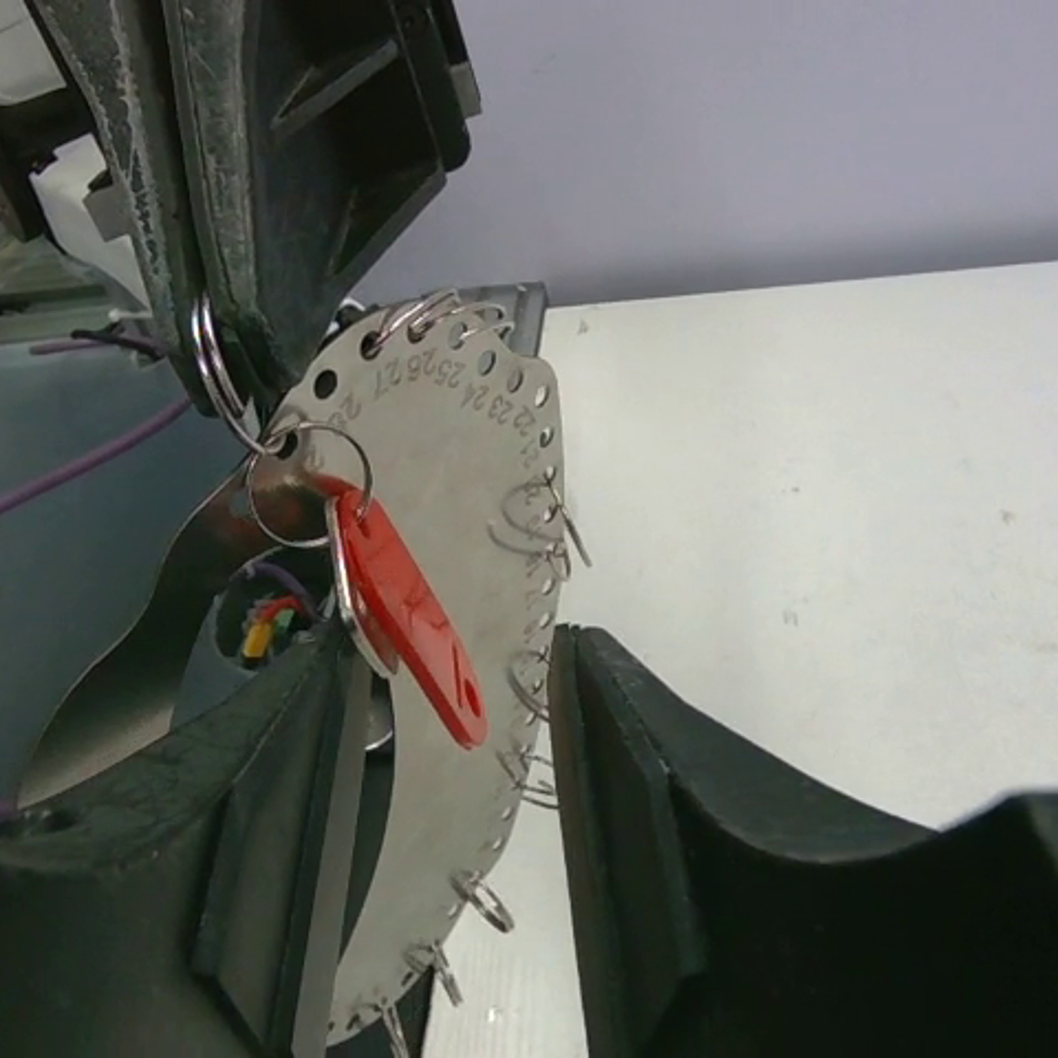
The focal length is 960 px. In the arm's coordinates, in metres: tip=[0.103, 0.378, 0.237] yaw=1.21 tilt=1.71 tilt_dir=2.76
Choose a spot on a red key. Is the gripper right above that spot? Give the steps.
Red key: pixel (391, 585)
Spot straight below the gripper: (458, 644)
Offset right in the image ≈ -0.006 m
Offset up in the image ≈ -0.004 m
Image right, in the arm's axes = (cos(yaw), sin(yaw)) = (cos(1.21), sin(1.21)) = (0.353, 0.936)
Image up, in the arm's axes = (-sin(yaw), cos(yaw)) = (-0.936, 0.353)
Move = offset right × image right + offset up × image up = -0.006 × (0.353, 0.936) + (-0.004) × (-0.936, 0.353) = (0.002, -0.007) m
Goal = tip + move = (0.103, 0.378) + (0.002, -0.007) = (0.105, 0.371) m
Length of the move = √(0.002² + (-0.007)²) = 0.007 m
Lined up (within 0.02 m)? 0.007 < 0.02, so yes
